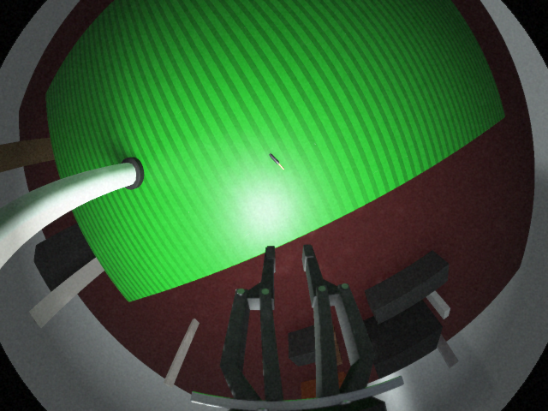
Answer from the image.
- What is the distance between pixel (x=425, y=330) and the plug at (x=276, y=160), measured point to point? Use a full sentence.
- The Euclidean distance from pixel (x=425, y=330) to the plug at (x=276, y=160) measures 202.6 centimeters.
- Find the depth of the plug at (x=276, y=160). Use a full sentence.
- The plug at (x=276, y=160) is at a depth of 40.0 centimeters.
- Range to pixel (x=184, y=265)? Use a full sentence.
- The distance from the camera to pixel (x=184, y=265) is 49.8 centimeters.
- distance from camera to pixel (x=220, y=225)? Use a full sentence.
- Relative to the camera, pixel (x=220, y=225) sits at a depth of 45.6 centimeters.
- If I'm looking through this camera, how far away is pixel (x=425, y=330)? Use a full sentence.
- The z-distance from the camera to pixel (x=425, y=330) is 110.3 centimeters.
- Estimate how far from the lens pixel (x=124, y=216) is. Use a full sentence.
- From the lens, pixel (x=124, y=216) is about 46.5 centimeters away.
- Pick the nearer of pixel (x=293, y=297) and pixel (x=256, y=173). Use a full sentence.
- Looking at pixel (x=293, y=297) and pixel (x=256, y=173), what sits nearer the lens is pixel (x=256, y=173).
